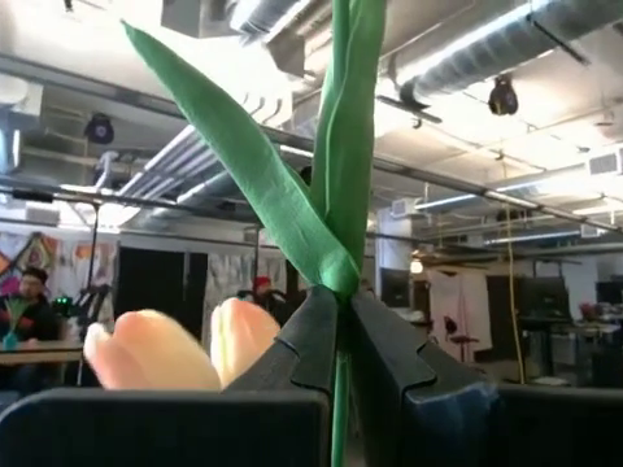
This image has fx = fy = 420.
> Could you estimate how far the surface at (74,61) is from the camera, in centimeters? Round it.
276 cm
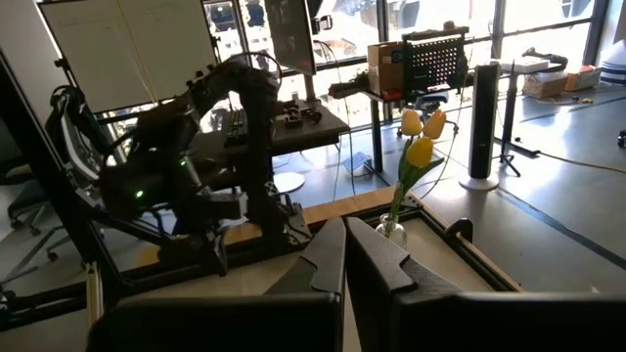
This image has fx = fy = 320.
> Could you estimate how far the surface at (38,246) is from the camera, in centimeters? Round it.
255 cm
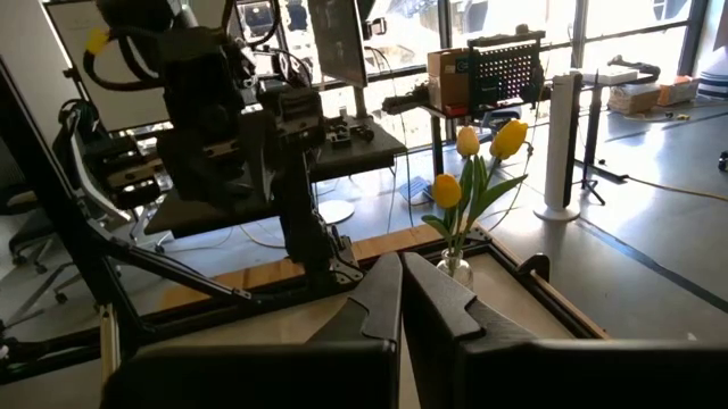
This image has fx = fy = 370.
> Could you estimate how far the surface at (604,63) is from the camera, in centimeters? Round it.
420 cm
